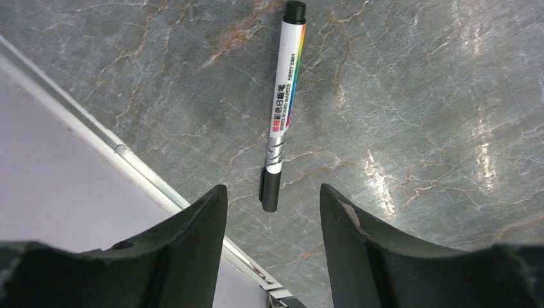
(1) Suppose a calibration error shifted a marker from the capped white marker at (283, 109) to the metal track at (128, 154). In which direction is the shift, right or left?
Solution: left
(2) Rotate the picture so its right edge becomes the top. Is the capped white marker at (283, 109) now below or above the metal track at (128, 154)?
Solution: above
